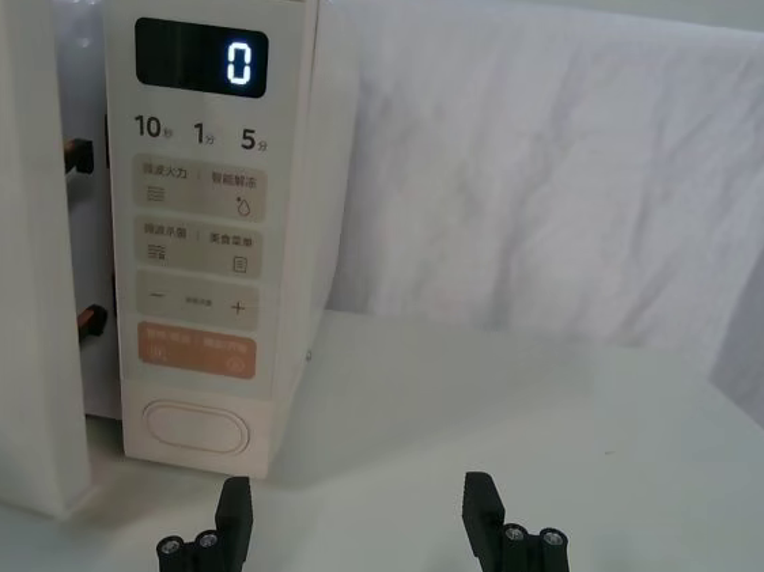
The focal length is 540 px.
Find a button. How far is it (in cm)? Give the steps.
Pixel: (195, 427)
Endpoints: (144, 420), (247, 436)
Apparent span = sqrt((247 - 144)^2 + (436 - 420)^2) = 104 px
Real span: about 5.5 cm
Distance = focal length * real span / apparent span = 540 * 5.5 / 104 = 28.6 cm
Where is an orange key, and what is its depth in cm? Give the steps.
Pixel: (199, 352)
Endpoints: (139, 341), (256, 359)
Apparent span = sqrt((256 - 139)^2 + (359 - 341)^2) = 118 px
Real span: about 5.8 cm
Distance = focal length * real span / apparent span = 540 * 5.8 / 118 = 26.5 cm
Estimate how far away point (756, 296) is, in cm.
57.1
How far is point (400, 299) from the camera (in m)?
0.60
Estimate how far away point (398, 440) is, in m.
0.36
